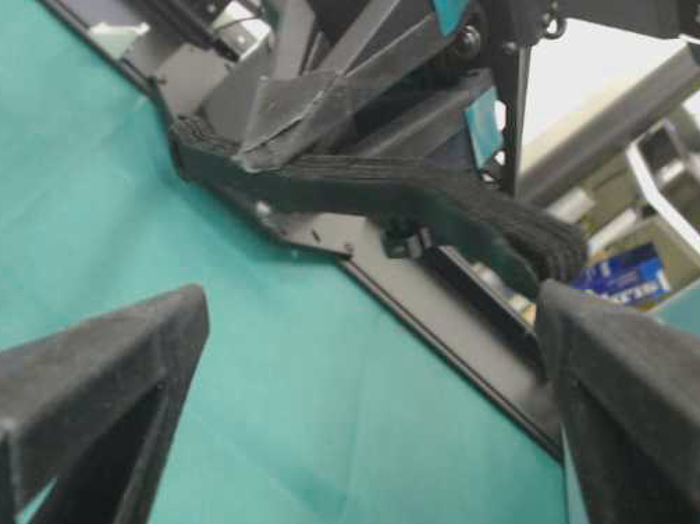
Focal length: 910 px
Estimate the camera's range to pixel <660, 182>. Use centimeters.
236.7cm
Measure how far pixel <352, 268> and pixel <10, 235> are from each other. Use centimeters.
31.0cm
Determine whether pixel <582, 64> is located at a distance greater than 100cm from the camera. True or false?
True
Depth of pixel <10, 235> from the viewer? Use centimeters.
48.2cm
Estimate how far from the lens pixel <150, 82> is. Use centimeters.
67.4cm
